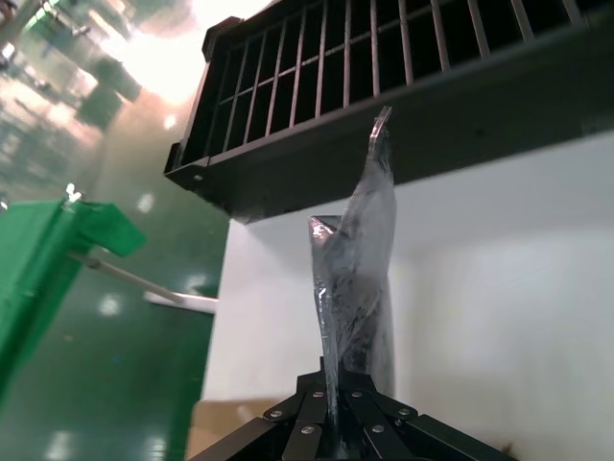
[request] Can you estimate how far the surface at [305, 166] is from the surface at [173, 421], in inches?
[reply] ~54.0 in.
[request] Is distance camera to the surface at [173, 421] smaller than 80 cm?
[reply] No.
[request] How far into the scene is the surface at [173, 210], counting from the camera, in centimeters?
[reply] ~213.6 cm.
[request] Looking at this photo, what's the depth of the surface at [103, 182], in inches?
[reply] ~107.9 in.
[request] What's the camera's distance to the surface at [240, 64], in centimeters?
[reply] ~66.6 cm.
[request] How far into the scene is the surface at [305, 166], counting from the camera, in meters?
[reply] ~0.494 m.
